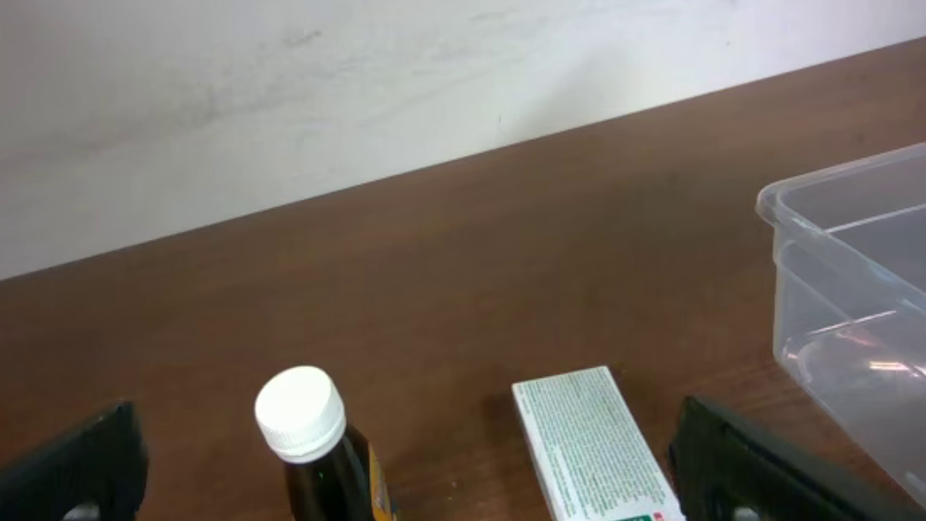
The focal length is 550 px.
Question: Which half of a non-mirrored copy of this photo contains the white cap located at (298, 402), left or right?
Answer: left

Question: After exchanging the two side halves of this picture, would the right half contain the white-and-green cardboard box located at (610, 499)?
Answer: no

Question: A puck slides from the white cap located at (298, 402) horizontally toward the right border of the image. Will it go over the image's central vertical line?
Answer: yes

